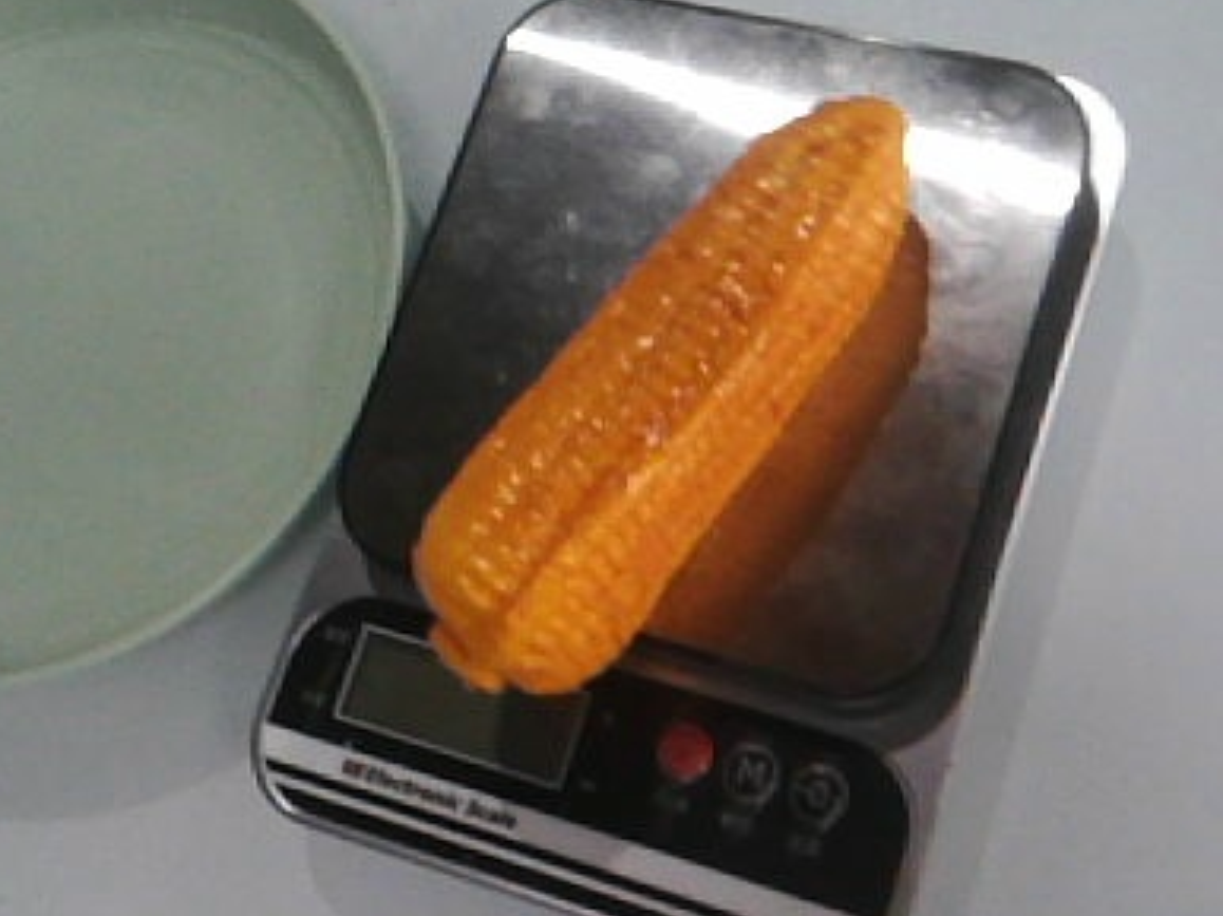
Edge to edge, the kitchen scale spans 14.2 cm.
The width of the corn at (584, 499) is 4.2 cm.
Physically, the corn at (584, 499) is about 13.6 cm in length.
Of the green plate and the corn at (584, 499), the more distant from the viewpoint is the green plate.
The image puts the kitchen scale at a depth of 31.7 cm.
Straight-line distance, the green plate at (58, 245) to the kitchen scale at (727, 800): 23.7 cm.
